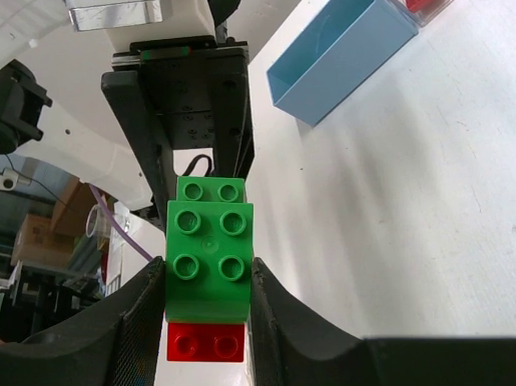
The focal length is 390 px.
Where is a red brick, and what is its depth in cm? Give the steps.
Position in the image: (206, 344)
Edges: (205, 324), (205, 361)
Size in the image = 361 - 324 = 37 px
Physical size ≈ 1.5 cm
Depth = focal length × physical size / size in the image = 390 × 1.5 / 37 = 15.8 cm
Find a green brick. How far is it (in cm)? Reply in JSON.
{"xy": [207, 260], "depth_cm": 14.6}
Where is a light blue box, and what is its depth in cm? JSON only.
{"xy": [341, 50], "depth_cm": 44.1}
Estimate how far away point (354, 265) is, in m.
0.421
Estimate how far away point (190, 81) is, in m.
0.231
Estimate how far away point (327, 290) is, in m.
0.442
